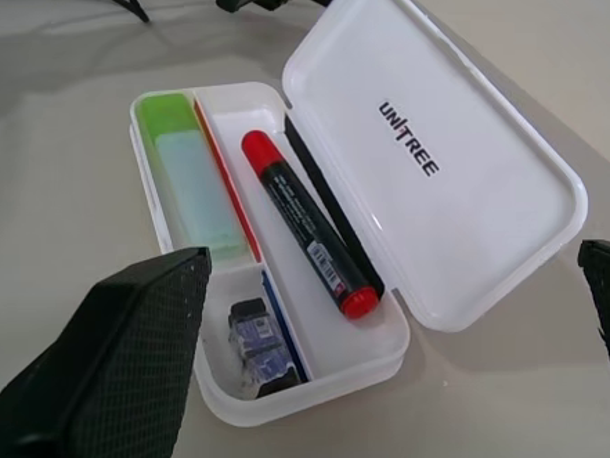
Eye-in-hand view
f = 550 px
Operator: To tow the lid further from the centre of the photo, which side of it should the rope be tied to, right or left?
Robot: right
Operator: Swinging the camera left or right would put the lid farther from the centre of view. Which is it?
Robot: left
